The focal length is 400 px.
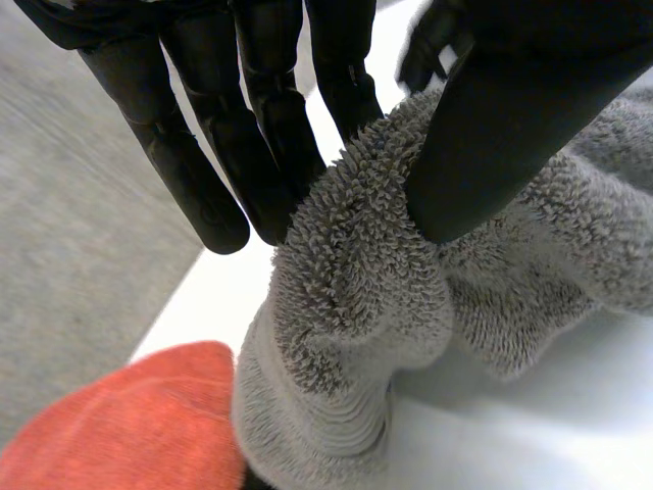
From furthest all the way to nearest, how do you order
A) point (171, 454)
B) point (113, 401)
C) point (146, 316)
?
point (146, 316) → point (113, 401) → point (171, 454)

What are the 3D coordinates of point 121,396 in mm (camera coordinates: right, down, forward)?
(-154, 111, 299)

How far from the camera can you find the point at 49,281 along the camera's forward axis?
1.839ft

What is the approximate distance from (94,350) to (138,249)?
0.166 meters

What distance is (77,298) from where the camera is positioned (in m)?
0.584

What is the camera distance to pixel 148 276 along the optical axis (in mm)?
652

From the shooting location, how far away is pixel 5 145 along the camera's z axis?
0.519m

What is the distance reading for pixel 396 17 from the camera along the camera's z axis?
0.801 meters

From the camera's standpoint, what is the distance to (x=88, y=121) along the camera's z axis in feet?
1.903

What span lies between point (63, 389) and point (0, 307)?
0.483 feet

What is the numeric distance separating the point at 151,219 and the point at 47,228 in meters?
0.143

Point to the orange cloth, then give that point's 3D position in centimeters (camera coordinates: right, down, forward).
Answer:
(134, 419), at (-13.3, 11.8, 27.4)

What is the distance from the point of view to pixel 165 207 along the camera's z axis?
2.179 ft

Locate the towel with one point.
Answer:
(357, 307)

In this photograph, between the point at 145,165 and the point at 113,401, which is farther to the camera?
the point at 145,165

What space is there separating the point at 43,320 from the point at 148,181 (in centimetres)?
25.1

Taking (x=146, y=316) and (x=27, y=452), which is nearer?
(x=27, y=452)

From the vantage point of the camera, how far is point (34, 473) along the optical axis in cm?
28.5

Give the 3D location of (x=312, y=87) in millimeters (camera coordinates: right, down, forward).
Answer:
(-32, -345, 856)
